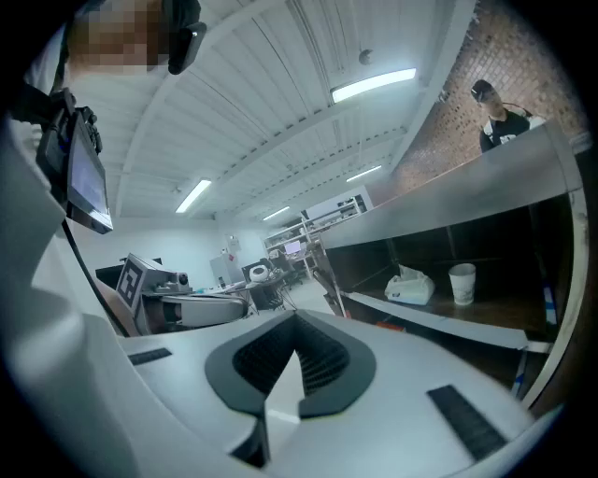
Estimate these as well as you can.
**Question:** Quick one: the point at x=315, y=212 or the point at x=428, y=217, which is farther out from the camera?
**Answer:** The point at x=315, y=212.

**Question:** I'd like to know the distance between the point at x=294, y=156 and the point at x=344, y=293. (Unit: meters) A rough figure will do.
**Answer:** 2.7 metres.

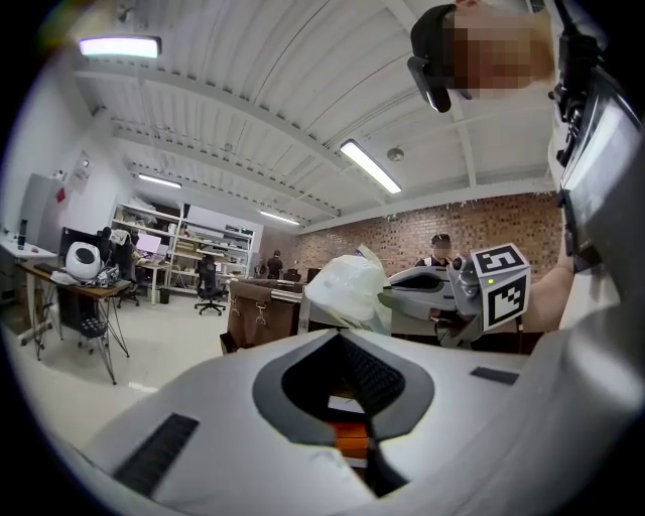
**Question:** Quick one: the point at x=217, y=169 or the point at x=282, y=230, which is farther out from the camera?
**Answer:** The point at x=282, y=230.

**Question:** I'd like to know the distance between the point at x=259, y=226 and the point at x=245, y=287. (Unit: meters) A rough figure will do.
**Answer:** 4.3 metres.

